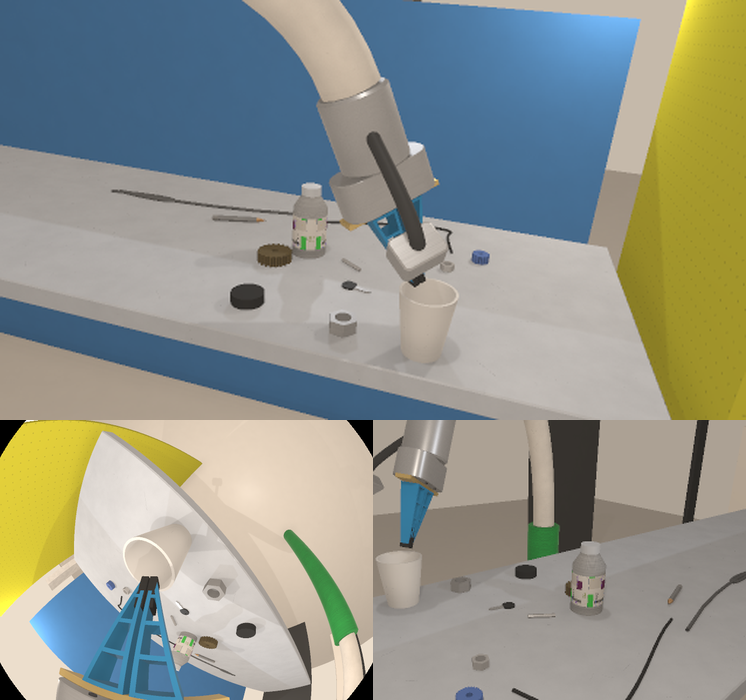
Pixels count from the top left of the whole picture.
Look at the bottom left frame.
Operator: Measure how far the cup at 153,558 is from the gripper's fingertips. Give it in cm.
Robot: approx. 6.0 cm
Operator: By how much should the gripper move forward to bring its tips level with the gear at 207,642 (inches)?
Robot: approx. 0.5 in
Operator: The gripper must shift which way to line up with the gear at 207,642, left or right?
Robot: right
